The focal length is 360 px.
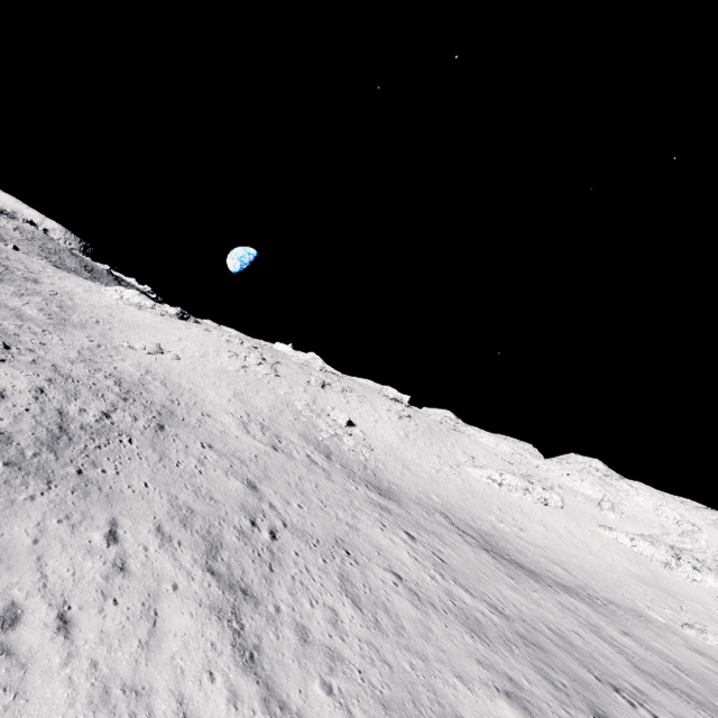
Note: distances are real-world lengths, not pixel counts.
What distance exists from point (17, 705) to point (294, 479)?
632 inches

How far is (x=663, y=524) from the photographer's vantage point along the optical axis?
4781cm

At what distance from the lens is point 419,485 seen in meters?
36.6

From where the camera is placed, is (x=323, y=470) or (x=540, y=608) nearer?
(x=540, y=608)

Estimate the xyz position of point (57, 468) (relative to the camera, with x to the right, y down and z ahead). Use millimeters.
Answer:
(-10868, 3947, 12953)

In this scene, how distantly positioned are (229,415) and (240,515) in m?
15.6

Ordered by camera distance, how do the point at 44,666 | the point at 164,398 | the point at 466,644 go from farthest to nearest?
the point at 164,398
the point at 466,644
the point at 44,666

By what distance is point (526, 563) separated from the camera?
28594mm

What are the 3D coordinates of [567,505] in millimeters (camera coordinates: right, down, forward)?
(26611, 18721, 45906)

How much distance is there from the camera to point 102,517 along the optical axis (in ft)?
38.8

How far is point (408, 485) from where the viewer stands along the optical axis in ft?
115

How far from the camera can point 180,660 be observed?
8.65 m

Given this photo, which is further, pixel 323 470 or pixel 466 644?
pixel 323 470

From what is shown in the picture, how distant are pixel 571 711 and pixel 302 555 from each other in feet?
35.7

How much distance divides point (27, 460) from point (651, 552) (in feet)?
176

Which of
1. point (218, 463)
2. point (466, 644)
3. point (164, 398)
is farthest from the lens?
point (164, 398)

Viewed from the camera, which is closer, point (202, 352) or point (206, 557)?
point (206, 557)

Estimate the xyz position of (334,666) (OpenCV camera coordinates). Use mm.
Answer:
(-701, 8947, 10430)

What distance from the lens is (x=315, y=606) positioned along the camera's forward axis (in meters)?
12.5

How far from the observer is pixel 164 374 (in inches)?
1309

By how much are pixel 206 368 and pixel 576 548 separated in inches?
1698

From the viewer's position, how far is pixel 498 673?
1298 centimetres

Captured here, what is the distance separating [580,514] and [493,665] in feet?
129
